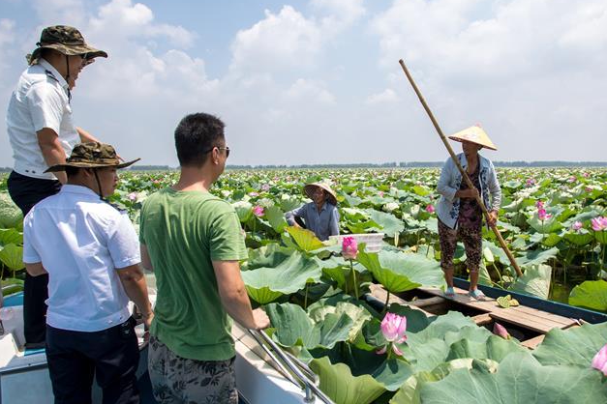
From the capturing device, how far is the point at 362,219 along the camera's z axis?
5.86m

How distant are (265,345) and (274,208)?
155 inches

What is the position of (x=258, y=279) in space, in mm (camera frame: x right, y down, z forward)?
(-228, 414, 2376)

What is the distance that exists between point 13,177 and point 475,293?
303 centimetres

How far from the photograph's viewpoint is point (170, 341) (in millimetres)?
1475

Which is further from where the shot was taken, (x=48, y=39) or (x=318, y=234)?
(x=318, y=234)

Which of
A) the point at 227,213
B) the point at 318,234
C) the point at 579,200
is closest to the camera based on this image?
the point at 227,213

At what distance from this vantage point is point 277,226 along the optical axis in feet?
17.4

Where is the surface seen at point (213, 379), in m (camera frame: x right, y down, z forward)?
(-0.29, 0.57, 1.46)

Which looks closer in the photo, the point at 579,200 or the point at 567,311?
the point at 567,311

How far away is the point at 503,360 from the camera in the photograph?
1226 millimetres

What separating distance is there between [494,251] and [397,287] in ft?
7.98

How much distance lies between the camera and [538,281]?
3.48 metres

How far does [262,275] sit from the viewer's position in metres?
2.46

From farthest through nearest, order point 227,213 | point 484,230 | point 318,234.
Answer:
point 484,230
point 318,234
point 227,213

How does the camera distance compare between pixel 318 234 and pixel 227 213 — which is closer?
pixel 227 213

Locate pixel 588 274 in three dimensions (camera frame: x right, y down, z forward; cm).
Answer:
(328, 84, 478)

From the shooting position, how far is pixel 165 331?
1.51 meters

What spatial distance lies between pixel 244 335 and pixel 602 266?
155 inches

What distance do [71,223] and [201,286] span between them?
58 centimetres

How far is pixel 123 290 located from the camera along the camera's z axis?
1778 millimetres

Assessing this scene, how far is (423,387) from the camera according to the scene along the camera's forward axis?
3.83 ft

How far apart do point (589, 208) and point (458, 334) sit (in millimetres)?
5918
